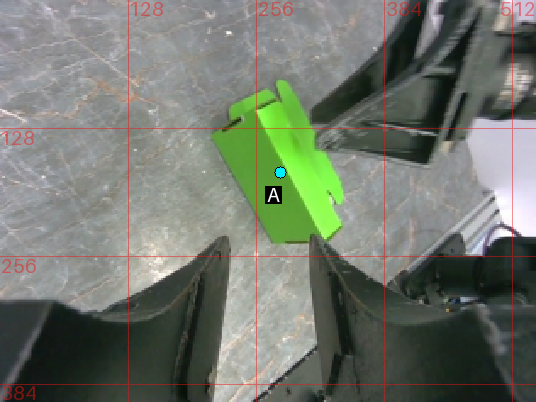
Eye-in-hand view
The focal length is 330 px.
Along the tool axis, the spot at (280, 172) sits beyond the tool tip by 4 inches.
